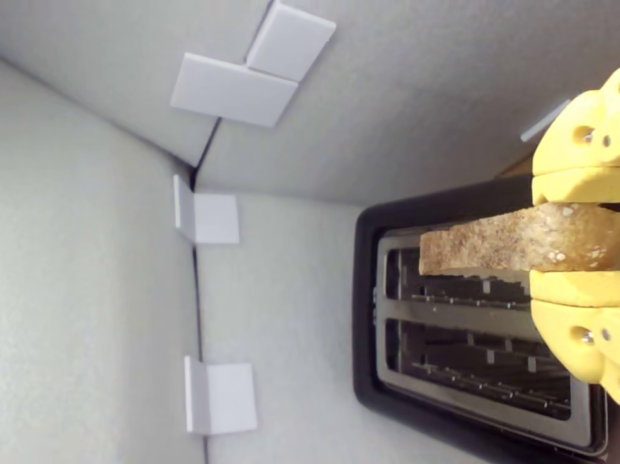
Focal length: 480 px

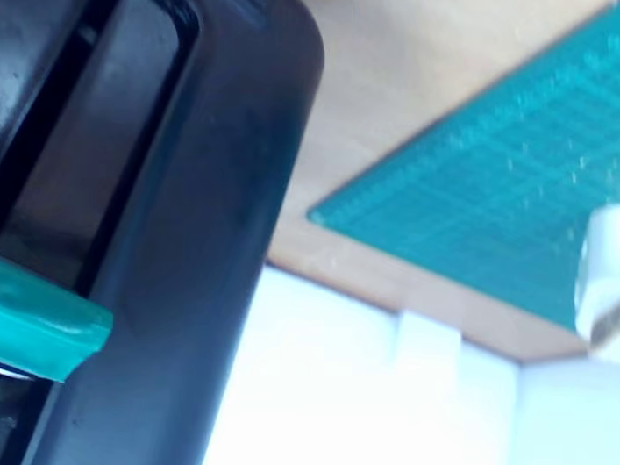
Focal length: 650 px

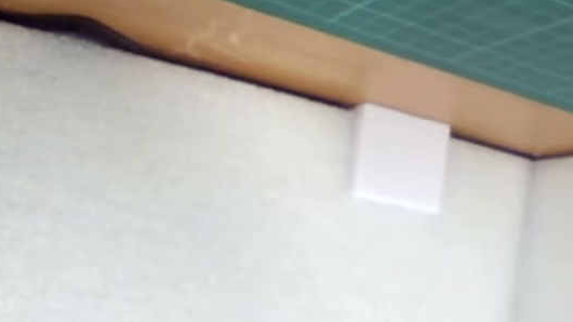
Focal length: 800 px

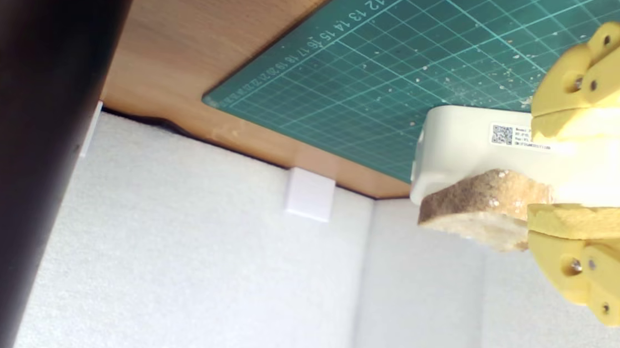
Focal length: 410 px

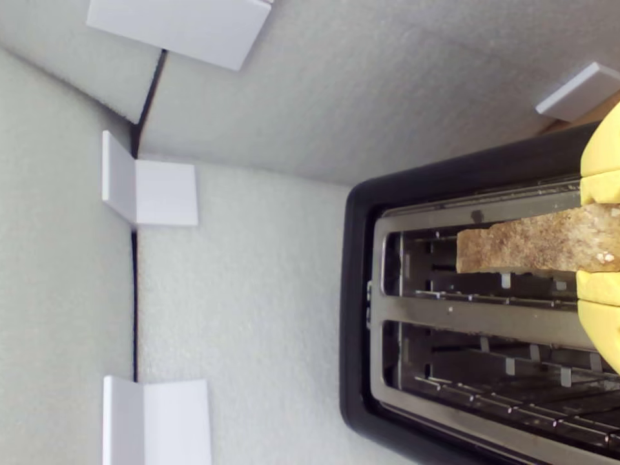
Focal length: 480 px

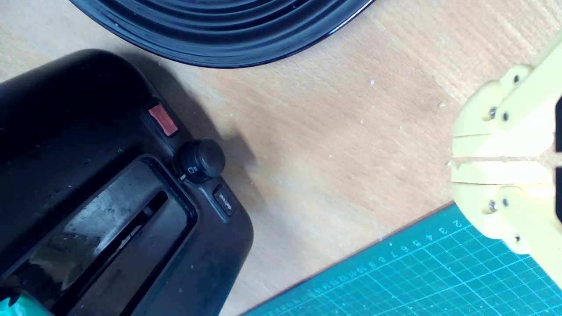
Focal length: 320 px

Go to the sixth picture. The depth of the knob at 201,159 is 25.8 cm.
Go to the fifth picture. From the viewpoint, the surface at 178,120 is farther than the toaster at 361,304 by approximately 7.8 cm.
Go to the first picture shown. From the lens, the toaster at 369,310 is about 56.3 cm away.
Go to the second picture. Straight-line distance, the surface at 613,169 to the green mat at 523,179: 5.5 cm.
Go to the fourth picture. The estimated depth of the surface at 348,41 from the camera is 27.1 cm.
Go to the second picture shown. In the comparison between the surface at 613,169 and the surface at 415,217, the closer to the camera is the surface at 613,169.
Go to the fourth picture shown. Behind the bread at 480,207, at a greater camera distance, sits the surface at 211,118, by 20.2 cm.
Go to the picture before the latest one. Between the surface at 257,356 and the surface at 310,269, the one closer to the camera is the surface at 257,356.
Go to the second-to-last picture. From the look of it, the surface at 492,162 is 33.7 cm from the camera.
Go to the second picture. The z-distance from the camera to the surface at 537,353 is 73.3 cm.
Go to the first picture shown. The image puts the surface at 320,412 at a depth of 59.0 cm.
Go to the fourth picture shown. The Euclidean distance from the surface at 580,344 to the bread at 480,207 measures 24.2 cm.
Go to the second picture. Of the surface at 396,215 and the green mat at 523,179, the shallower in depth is the green mat at 523,179.
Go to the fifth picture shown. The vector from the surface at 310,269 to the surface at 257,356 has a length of 13.2 cm.
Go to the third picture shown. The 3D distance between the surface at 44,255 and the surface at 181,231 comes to 8.0 cm.
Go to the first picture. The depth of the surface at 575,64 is 55.7 cm.
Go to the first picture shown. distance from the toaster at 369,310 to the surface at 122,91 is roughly 36.7 cm
